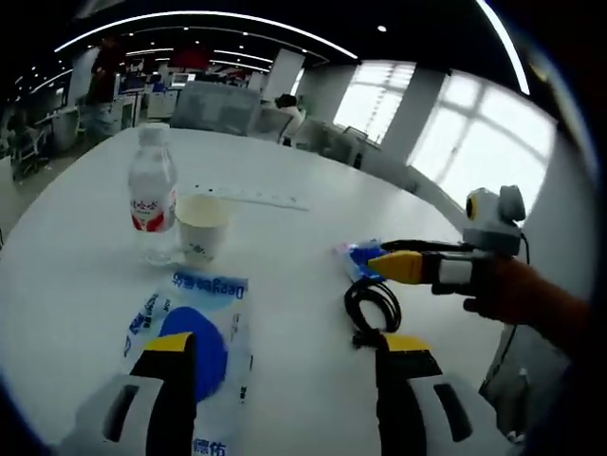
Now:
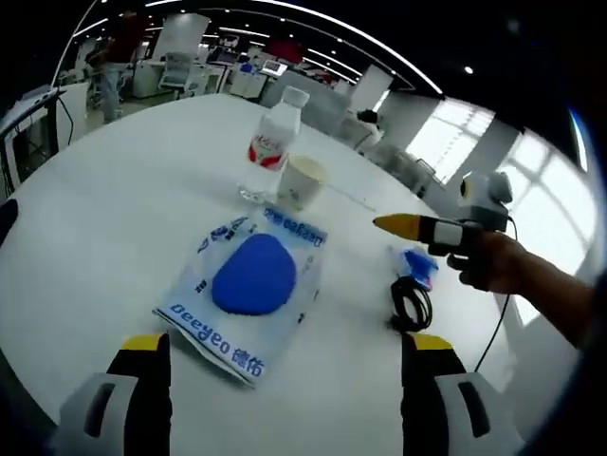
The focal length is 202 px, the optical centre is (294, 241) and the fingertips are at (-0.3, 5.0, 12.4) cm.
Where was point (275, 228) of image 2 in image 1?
[189, 294]
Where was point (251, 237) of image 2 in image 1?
[168, 315]
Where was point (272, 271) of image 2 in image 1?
[200, 348]
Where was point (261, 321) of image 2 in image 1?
[207, 405]
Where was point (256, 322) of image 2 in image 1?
[203, 408]
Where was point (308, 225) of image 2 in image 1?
[223, 278]
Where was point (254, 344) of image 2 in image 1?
[209, 430]
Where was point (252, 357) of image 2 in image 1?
[212, 442]
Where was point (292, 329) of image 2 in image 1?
[238, 405]
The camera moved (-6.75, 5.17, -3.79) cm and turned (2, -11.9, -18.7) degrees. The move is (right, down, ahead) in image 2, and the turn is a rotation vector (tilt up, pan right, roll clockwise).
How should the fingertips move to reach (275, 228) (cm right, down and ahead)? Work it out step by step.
Same point in image 1: (189, 294)
Lens distortion: too large to triangulate
Depth by eye: about 26.9 cm
Right of the camera = (x - centre x) * depth / focal length = (275 - 294) * 26.9 / 202 = -2.5 cm
Down from the camera = (y - centre y) * depth / focal length = (228 - 241) * 26.9 / 202 = -1.7 cm
Offset = (right, down, depth) - fingertips = (-2.5, -1.7, 26.9) - (-0.3, 5.0, 12.4) = (-2.2, -6.7, 14.5) cm
Is that point where the fingertips would close? no
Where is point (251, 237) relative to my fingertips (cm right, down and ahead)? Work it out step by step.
Same point in image 1: (168, 315)
Lens distortion: too large to triangulate
Depth by eye: about 24.1 cm
Right of the camera = (x - centre x) * depth / focal length = (251 - 294) * 24.1 / 202 = -5.1 cm
Down from the camera = (y - centre y) * depth / focal length = (237 - 241) * 24.1 / 202 = -0.5 cm
Offset = (right, down, depth) - fingertips = (-5.1, -0.5, 24.1) - (-0.3, 5.0, 12.4) = (-4.8, -5.5, 11.7) cm
Is that point where the fingertips would close? no
